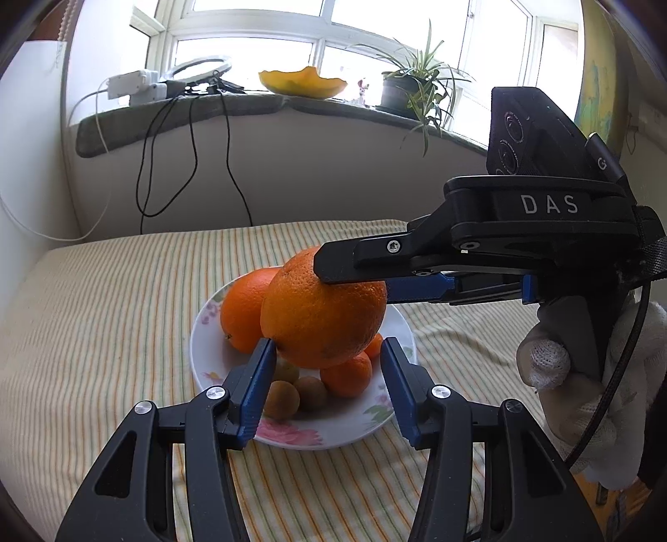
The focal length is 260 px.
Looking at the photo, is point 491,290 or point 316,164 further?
point 316,164

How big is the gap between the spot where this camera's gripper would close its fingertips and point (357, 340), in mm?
25

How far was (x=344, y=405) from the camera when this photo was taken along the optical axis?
0.167 metres

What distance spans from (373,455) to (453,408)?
0.119 meters

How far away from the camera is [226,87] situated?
1.438ft

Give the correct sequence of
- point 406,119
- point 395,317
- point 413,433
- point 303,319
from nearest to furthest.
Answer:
point 413,433, point 303,319, point 395,317, point 406,119

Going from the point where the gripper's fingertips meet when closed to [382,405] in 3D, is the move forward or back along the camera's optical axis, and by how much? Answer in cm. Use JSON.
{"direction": "forward", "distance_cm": 2.6}

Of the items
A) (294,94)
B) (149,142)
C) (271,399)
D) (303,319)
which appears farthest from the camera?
(294,94)

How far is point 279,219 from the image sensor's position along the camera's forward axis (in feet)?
1.734

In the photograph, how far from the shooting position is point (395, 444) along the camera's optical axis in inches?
6.18

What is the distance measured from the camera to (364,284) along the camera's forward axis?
11.0 cm

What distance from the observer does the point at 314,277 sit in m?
0.110

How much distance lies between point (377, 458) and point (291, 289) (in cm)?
13.8

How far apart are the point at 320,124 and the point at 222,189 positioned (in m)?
0.223

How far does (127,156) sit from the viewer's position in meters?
0.320

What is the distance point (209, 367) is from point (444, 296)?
0.161 meters

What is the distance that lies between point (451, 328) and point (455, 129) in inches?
66.20

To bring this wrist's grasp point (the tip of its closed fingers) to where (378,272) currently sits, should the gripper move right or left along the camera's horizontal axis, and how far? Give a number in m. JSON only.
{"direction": "right", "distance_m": 0.019}

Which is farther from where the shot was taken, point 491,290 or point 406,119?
point 406,119

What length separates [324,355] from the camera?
0.362 feet

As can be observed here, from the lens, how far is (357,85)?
950mm

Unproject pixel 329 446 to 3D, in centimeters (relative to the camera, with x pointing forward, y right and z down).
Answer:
(12.6, 0.0, 9.8)

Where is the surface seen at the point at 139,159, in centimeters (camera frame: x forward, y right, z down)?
(33.4, -34.1, -21.2)

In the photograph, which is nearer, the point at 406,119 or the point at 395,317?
the point at 395,317

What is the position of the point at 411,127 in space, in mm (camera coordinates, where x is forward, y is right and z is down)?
(482, 184, -333)

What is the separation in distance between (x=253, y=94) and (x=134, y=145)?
0.235m

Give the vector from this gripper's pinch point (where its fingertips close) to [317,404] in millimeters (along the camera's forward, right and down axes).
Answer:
(29, -7, 51)
